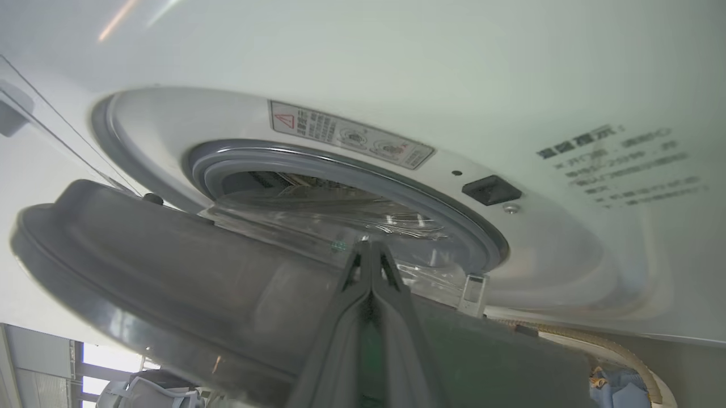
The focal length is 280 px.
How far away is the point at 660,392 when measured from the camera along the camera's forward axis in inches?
10.53

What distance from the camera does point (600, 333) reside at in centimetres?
32.9

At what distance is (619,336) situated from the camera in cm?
31.6

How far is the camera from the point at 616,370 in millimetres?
345
